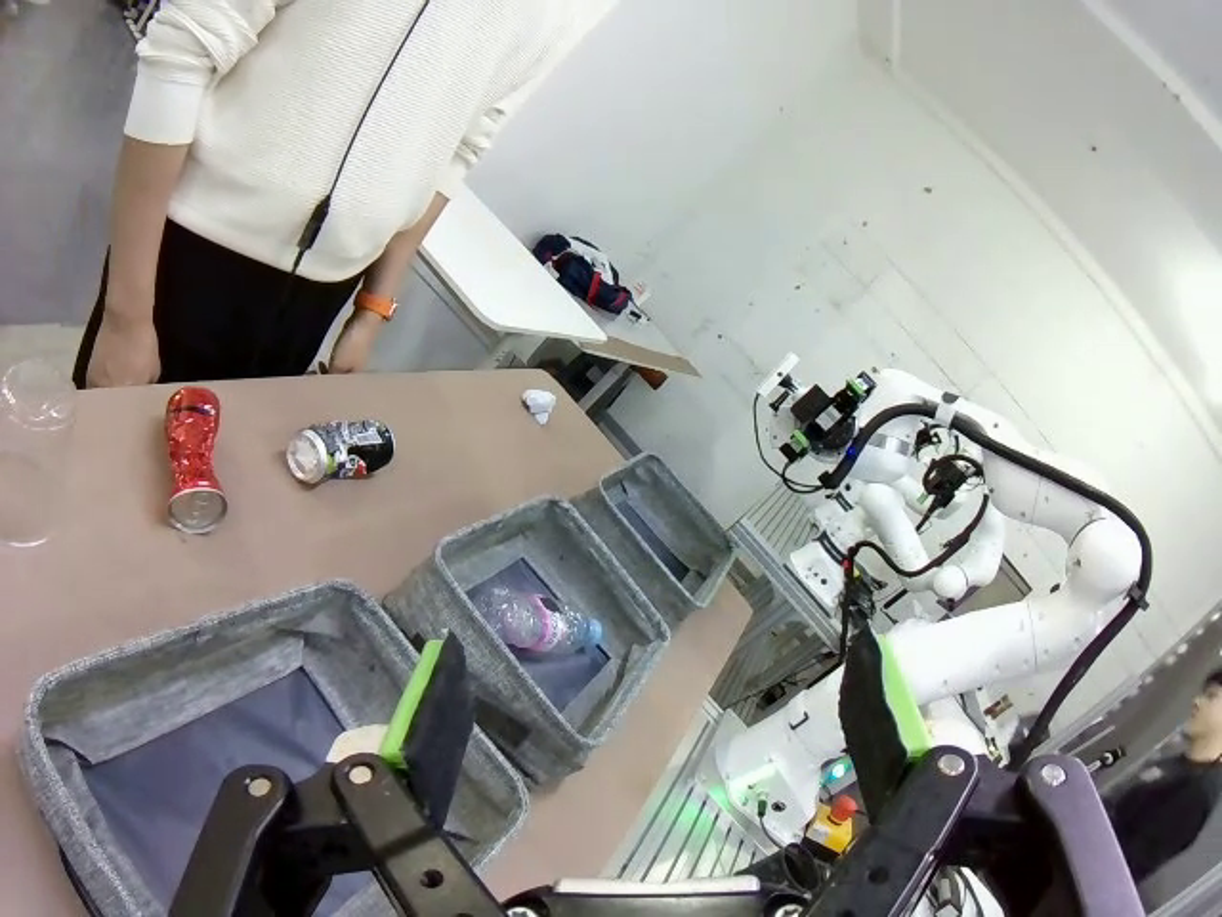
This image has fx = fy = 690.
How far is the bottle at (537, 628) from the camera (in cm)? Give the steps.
Actual span ≈ 5.5 cm
Endpoints: (532, 651), (544, 597)
Apparent span = sqrt((544 - 532)^2 + (651 - 597)^2) = 55 px
Depth = focal length * actual span / apparent span = 690 * 5.5 / 55 = 69.0 cm
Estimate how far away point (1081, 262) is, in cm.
300.6
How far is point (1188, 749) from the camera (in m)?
2.094
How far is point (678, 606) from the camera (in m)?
0.874
